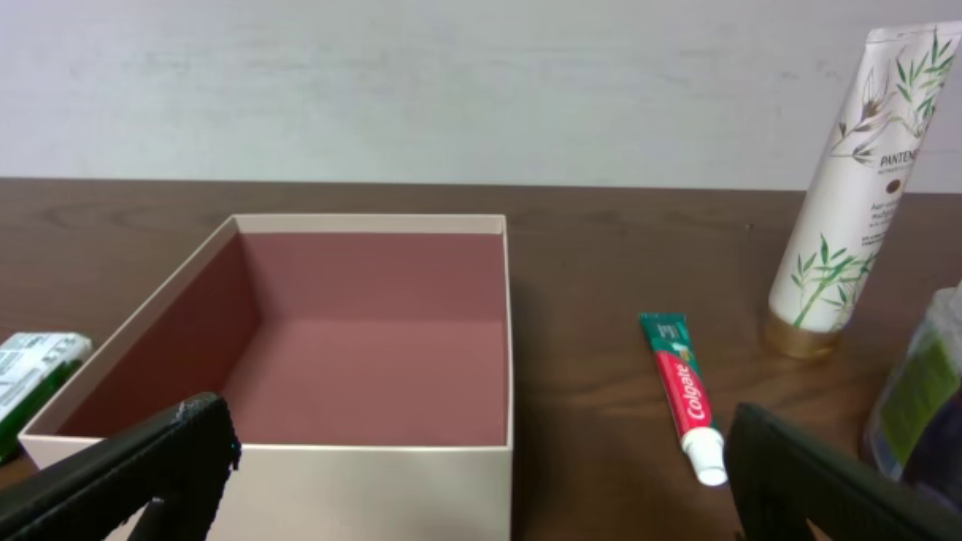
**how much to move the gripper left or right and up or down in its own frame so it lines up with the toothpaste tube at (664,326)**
It's 13.8cm to the right and 13.1cm down in the gripper's frame.

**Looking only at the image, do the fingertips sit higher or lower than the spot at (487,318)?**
The fingertips are lower in the image.

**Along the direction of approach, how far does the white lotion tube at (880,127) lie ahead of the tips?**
I'd say 20.6cm.

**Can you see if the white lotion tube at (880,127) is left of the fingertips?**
no

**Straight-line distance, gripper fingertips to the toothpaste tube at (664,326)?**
That's about 31.0cm.

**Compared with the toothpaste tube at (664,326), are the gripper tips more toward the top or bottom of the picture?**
The gripper tips are nearer the bottom of the picture than the toothpaste tube at (664,326).

